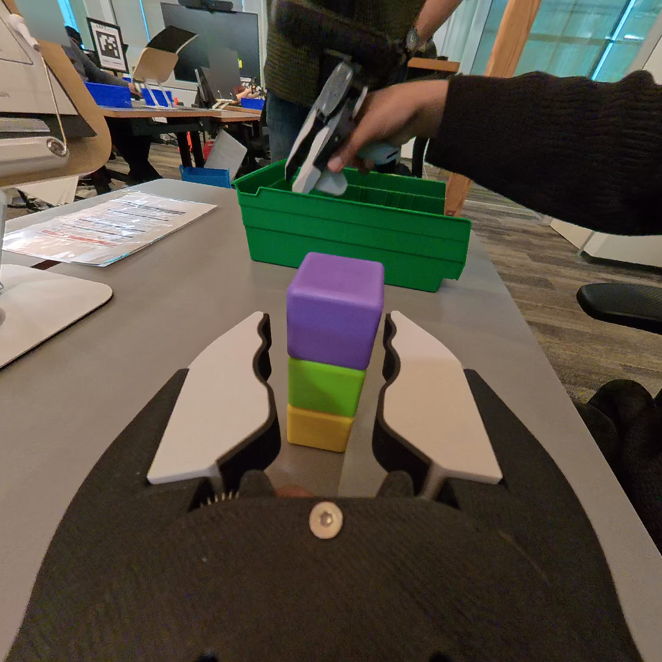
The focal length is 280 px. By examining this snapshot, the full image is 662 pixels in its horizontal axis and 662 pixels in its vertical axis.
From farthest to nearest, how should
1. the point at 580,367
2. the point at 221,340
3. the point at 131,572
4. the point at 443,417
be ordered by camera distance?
the point at 580,367, the point at 221,340, the point at 443,417, the point at 131,572

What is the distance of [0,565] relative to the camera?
0.134m

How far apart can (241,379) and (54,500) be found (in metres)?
0.166

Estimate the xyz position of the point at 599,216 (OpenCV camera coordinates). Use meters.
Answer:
(0.300, -0.129, 0.311)

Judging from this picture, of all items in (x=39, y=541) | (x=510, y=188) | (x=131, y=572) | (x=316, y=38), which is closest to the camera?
(x=131, y=572)

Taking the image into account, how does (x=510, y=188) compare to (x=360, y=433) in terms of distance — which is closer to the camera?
(x=360, y=433)

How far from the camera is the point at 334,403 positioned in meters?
0.158

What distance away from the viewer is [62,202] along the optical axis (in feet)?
6.255

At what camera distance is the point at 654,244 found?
2281mm

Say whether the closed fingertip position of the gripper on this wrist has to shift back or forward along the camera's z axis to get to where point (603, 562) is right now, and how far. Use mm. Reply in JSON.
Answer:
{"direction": "back", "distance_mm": 96}

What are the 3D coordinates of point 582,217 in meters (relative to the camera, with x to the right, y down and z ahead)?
(0.291, -0.131, 0.322)

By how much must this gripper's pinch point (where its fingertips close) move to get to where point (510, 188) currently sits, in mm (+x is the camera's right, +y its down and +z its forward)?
(215, -160, 187)

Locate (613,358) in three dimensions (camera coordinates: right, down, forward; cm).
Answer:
(149.3, 14.6, 146.5)

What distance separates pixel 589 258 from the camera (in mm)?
2597

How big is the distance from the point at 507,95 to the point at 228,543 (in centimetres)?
41.6

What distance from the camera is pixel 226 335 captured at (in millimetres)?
106

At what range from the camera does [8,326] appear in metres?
0.249

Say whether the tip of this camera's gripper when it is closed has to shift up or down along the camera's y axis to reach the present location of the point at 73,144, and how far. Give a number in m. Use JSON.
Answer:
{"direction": "up", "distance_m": 0.145}

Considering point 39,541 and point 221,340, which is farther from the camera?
point 39,541

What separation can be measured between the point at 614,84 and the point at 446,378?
386mm

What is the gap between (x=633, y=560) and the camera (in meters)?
0.160

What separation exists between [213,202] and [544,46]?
19.564ft

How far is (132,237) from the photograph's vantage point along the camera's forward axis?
0.421m

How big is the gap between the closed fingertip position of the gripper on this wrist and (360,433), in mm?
109

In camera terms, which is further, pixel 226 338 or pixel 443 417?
pixel 226 338

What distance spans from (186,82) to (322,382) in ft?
23.298

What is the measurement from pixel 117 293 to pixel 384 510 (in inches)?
14.41
